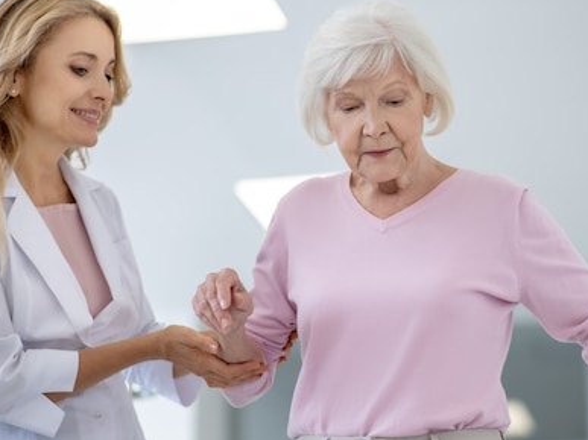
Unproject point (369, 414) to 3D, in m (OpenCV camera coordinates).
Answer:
(0.12, 0.30, 2.09)

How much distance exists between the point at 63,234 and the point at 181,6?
3380mm

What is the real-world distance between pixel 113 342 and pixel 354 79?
63cm

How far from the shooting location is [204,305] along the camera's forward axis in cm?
225

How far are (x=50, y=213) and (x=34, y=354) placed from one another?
34 centimetres

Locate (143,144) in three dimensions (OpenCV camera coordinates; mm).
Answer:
(-793, -397, 7206)

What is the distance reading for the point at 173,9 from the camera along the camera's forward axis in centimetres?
578

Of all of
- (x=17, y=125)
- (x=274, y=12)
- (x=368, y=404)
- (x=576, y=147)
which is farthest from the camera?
(x=576, y=147)

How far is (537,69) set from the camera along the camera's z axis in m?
6.22

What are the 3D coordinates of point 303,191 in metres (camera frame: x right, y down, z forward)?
(0.02, -0.05, 2.40)

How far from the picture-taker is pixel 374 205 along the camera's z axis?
7.55 feet

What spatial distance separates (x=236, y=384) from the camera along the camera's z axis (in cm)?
239

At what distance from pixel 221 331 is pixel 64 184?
0.51 metres

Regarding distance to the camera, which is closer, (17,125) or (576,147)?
(17,125)

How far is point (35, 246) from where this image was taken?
7.84ft

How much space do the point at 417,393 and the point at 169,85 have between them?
4618 mm

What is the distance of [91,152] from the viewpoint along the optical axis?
7.41 meters

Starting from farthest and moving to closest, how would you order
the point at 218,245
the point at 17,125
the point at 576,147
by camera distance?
1. the point at 218,245
2. the point at 576,147
3. the point at 17,125

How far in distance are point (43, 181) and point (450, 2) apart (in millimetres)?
3408

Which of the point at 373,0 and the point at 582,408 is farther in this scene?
the point at 582,408

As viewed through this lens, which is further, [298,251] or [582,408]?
[582,408]

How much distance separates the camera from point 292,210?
94.0 inches

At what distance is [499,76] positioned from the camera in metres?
6.30
